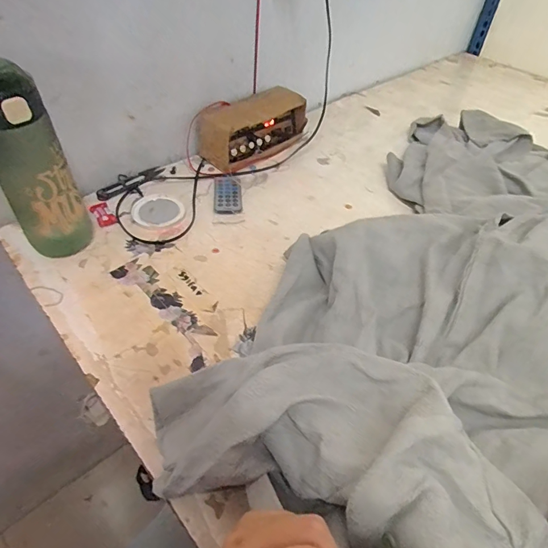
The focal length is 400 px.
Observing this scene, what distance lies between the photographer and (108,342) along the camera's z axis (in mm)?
429

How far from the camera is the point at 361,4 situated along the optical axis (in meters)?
0.806

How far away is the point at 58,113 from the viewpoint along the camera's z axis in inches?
19.05

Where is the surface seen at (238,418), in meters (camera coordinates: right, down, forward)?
(-0.027, 0.108, 0.299)

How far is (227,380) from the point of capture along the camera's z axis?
13.70 inches

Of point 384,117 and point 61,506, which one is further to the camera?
point 61,506

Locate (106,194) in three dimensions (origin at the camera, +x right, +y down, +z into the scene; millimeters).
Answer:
(-247, -118, 588)

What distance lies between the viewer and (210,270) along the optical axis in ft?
1.661

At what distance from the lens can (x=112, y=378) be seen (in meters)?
0.398

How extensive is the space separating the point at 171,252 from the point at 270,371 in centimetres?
25.7

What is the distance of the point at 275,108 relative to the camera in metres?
0.650

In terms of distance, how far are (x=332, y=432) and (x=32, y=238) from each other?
403mm

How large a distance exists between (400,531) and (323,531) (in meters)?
0.073

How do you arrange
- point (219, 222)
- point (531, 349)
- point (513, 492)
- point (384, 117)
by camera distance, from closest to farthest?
1. point (513, 492)
2. point (531, 349)
3. point (219, 222)
4. point (384, 117)

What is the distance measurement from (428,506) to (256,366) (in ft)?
0.523

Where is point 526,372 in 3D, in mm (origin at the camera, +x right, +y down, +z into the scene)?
(261, 102, 413)

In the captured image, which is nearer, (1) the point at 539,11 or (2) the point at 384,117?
(2) the point at 384,117

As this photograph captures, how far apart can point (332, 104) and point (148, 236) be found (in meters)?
0.507

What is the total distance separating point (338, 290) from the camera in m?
0.432

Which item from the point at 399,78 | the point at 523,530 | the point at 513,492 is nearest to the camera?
the point at 523,530

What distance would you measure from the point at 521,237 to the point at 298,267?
24.6cm

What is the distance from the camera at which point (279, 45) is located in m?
0.668

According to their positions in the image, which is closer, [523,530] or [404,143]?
[523,530]
